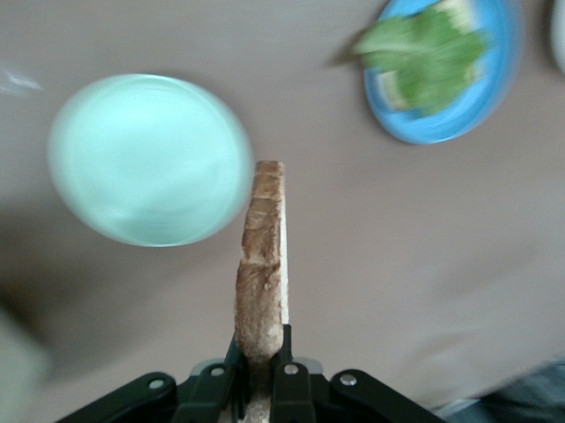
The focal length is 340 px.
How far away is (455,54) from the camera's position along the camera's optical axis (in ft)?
1.335

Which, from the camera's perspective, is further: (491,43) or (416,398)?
(416,398)

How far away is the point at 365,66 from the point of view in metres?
0.421

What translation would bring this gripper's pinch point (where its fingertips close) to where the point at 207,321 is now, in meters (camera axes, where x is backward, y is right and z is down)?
(-0.349, -0.106, 0.098)

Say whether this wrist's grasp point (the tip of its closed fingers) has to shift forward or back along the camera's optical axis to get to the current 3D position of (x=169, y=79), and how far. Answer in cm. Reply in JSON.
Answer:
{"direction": "forward", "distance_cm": 19.3}

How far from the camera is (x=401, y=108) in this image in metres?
0.431

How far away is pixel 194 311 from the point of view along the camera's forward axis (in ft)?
1.645

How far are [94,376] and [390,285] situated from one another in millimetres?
481

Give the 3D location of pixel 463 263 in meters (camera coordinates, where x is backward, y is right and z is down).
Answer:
(-0.592, 0.310, 0.085)

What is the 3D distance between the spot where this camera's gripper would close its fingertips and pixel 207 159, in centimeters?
29.1

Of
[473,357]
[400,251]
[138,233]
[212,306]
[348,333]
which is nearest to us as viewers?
[138,233]

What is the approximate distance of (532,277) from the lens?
65.0cm

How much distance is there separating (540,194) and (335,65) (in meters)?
0.429

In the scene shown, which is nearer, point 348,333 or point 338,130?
point 338,130

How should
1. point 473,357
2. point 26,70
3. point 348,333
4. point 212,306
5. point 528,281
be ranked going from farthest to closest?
point 473,357 > point 528,281 > point 348,333 > point 212,306 > point 26,70

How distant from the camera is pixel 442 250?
57.0 cm

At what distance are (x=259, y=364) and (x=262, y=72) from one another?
0.347 metres

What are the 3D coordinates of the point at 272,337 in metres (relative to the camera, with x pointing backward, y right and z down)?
(-0.131, -0.005, 0.047)

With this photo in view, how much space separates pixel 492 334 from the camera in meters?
0.688

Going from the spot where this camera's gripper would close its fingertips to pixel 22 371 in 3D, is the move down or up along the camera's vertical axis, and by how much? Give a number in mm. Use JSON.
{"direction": "down", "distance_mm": 129}

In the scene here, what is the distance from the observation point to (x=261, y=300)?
0.441 feet

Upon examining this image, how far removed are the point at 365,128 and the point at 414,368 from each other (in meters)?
0.497

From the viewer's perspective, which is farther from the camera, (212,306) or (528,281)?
(528,281)

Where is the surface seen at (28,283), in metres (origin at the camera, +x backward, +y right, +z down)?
(-0.426, -0.323, 0.086)

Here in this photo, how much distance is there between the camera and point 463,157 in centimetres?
50.7

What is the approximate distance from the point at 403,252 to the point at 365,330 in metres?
0.158

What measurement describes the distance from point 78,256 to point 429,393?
2.336ft
